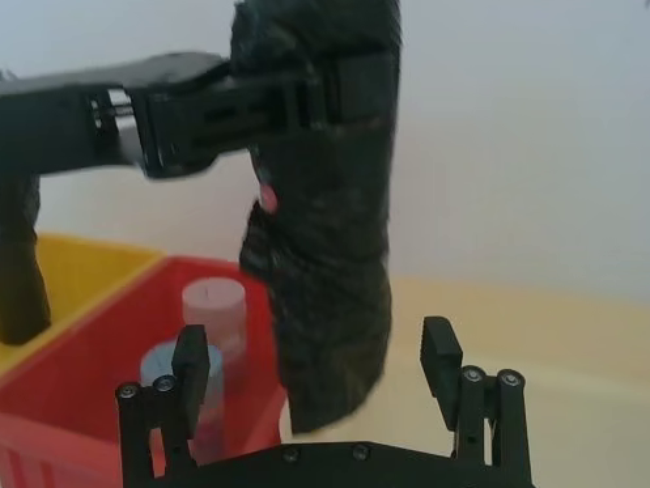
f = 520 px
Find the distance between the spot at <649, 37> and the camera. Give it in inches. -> Looks like 16.3 in.
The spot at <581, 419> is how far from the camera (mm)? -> I'd estimate 413 mm.
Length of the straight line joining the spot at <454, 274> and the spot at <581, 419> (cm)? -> About 16.2 cm.
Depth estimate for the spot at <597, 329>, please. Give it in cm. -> 44.0 cm from the camera.
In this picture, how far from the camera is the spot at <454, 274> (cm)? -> About 51.5 cm.
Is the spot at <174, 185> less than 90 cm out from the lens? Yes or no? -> yes
